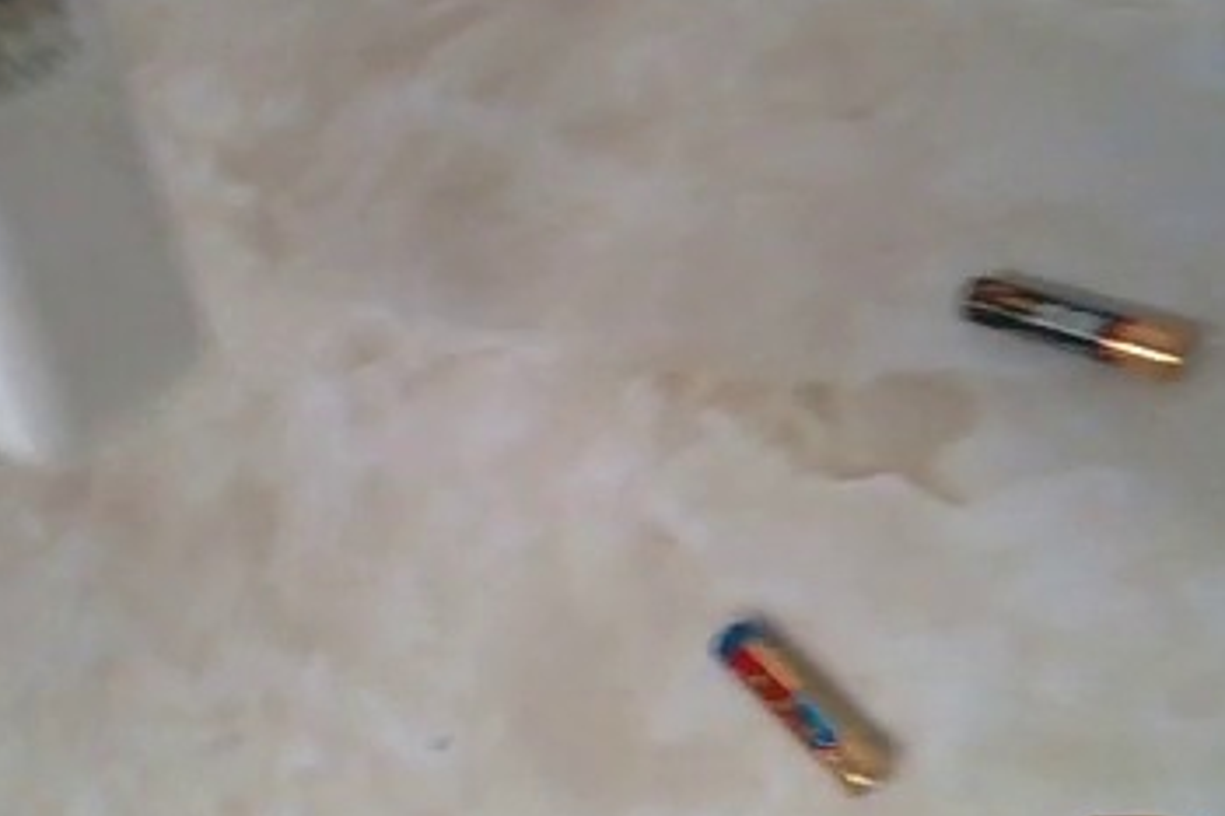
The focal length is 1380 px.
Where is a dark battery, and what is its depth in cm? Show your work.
Location: (1139, 337)
Opposite edges: (964, 292), (1190, 353)
Size in pixels = sqrt((1190 - 964)^2 + (353 - 292)^2) = 234 px
Real size: about 4.4 cm
Depth = focal length * real size / size in pixels = 1380 * 4.4 / 234 = 25.9 cm
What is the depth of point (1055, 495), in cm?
27.0
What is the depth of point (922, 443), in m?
0.29
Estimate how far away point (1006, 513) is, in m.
0.27
